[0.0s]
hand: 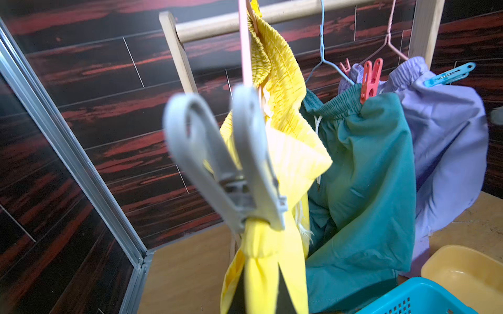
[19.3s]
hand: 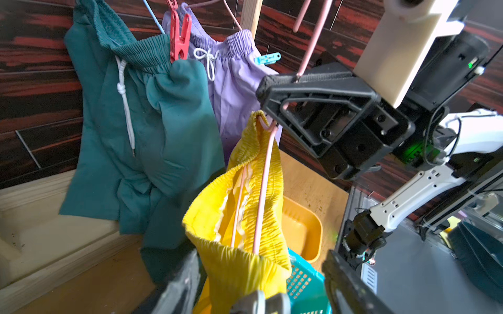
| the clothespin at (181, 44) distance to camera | 217 millimeters. |
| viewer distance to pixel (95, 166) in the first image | 509 millimeters. |
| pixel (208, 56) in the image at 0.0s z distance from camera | 485 millimeters. |
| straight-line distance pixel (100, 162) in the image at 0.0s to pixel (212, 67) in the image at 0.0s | 416 millimeters. |
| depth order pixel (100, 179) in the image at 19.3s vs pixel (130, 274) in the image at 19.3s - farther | Pixel (100, 179) in the image at 19.3s. |
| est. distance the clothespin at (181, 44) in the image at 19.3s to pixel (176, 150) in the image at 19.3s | 128 millimeters. |
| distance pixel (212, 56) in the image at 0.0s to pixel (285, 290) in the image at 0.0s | 544 millimeters. |
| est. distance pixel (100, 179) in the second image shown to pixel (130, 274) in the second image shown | 225 millimeters. |
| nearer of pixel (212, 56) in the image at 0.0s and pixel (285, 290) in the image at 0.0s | Pixel (285, 290) in the image at 0.0s. |
